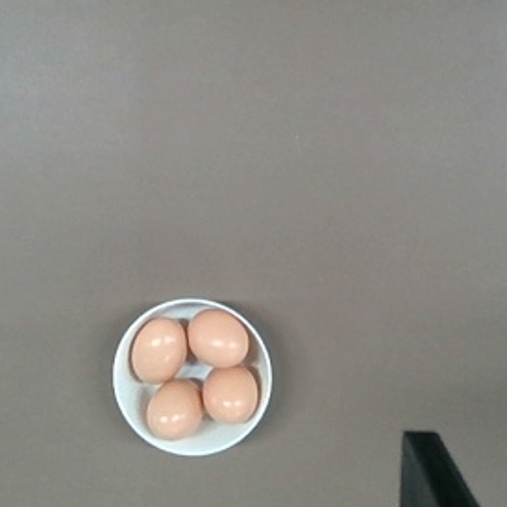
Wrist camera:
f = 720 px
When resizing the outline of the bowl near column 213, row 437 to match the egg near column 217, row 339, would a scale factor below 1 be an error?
no
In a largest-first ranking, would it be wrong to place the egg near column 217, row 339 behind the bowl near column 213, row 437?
no
